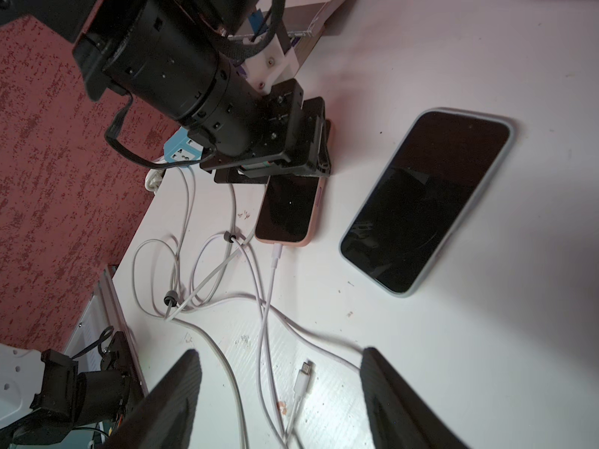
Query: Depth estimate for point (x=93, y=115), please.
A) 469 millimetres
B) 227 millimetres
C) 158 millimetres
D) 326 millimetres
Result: A
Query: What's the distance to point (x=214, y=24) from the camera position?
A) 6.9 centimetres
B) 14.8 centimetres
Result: B
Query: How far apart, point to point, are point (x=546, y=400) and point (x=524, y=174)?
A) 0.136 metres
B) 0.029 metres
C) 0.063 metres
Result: A
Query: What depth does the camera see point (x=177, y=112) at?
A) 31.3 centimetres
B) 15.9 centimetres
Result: B
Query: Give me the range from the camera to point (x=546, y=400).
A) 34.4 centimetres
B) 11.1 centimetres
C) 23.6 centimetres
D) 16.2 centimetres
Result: D
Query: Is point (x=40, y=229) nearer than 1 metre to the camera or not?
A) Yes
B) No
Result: A
